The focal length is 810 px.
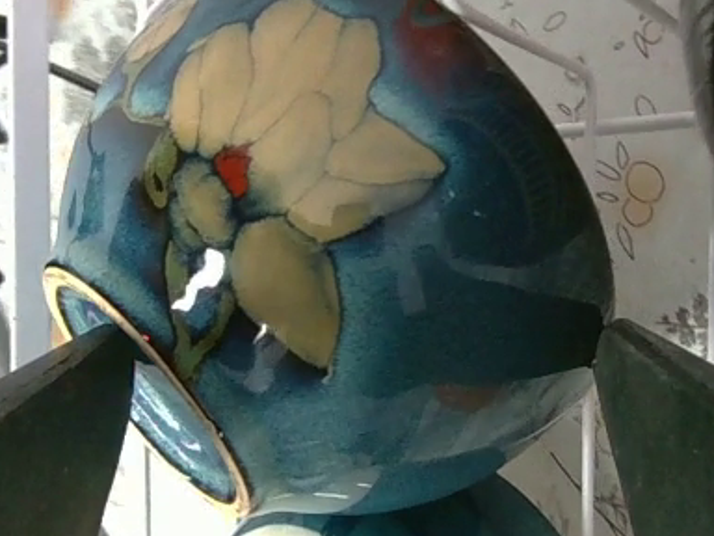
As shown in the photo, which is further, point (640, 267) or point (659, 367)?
point (640, 267)

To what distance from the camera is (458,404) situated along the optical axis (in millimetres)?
132

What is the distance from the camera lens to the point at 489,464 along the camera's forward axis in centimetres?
15.1

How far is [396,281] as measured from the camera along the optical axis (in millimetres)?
124

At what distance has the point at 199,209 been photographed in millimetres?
128

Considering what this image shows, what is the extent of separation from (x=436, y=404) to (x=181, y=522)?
294 millimetres

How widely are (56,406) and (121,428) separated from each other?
31 millimetres

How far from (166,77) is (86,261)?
1.37 inches

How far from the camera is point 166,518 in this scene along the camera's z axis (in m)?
0.401

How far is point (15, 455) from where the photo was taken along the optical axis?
100 millimetres

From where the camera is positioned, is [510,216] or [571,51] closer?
[510,216]

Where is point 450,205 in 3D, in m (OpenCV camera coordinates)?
(0.015, -0.010, 0.124)

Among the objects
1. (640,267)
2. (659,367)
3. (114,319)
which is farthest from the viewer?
(640,267)

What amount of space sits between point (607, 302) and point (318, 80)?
2.59 inches

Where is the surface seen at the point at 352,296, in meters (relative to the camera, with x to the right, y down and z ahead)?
(-0.001, 0.004, 0.124)

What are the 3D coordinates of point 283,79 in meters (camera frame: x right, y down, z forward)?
(-0.012, -0.030, 0.128)

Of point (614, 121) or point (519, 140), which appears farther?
point (614, 121)

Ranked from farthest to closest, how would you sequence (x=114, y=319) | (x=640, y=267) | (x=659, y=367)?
(x=640, y=267) → (x=114, y=319) → (x=659, y=367)

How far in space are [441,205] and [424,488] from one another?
0.183 ft

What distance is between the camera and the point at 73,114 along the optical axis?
474mm

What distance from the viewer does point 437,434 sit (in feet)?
0.442

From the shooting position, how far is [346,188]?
0.405ft

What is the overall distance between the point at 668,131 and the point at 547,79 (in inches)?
1.58
